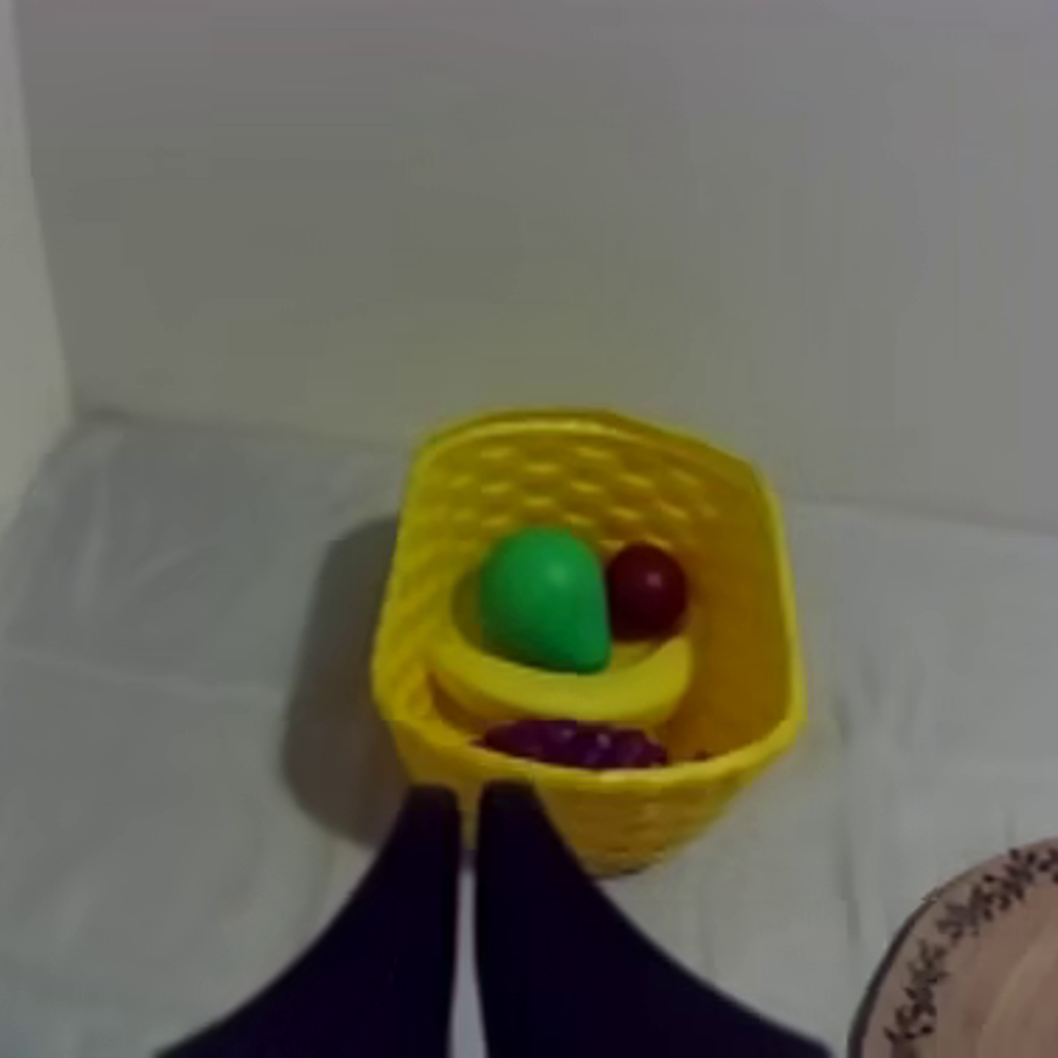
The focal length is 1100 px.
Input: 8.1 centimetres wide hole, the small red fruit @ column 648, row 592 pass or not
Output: yes
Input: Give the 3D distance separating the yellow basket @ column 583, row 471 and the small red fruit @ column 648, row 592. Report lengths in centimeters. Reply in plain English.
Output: The distance is about 7.8 centimetres.
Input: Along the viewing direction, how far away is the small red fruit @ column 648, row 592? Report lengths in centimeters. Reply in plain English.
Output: About 59.8 centimetres.
